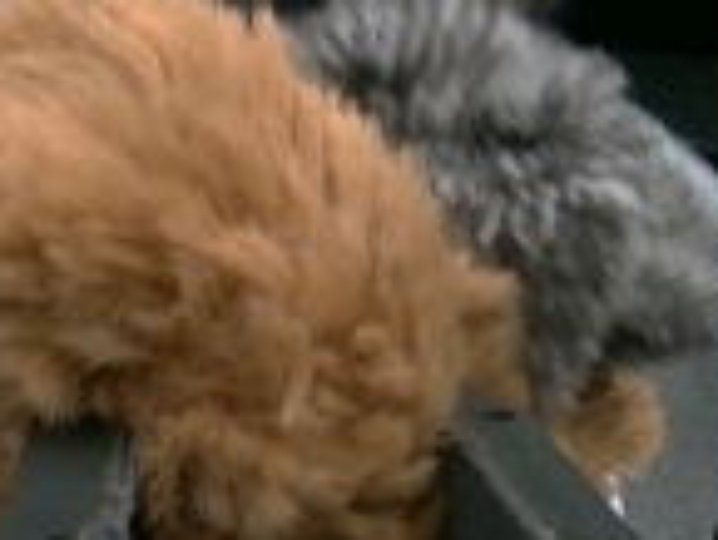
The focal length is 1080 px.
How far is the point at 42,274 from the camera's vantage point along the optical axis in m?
0.093

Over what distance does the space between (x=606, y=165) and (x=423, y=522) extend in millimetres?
67

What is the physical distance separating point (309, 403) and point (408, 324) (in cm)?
1.2

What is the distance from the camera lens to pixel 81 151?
0.096 meters

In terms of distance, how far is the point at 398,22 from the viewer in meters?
0.150

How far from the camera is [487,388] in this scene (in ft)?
0.373

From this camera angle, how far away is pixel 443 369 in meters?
0.102

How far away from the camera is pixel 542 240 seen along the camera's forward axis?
0.140m

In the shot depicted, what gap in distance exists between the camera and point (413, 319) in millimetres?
100

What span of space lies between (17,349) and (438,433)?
39mm

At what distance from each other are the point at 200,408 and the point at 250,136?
0.085ft

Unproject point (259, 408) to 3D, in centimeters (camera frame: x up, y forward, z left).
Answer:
(-1.2, 9.4, 0.9)

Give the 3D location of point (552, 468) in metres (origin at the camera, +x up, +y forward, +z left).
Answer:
(-0.017, 0.092, -0.016)

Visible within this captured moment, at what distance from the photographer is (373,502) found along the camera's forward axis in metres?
0.095

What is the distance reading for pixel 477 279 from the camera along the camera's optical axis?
0.114 m

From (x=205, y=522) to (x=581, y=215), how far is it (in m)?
0.070

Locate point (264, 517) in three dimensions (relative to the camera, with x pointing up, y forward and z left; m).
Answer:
(-0.022, 0.092, 0.008)

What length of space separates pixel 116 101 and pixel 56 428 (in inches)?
1.23
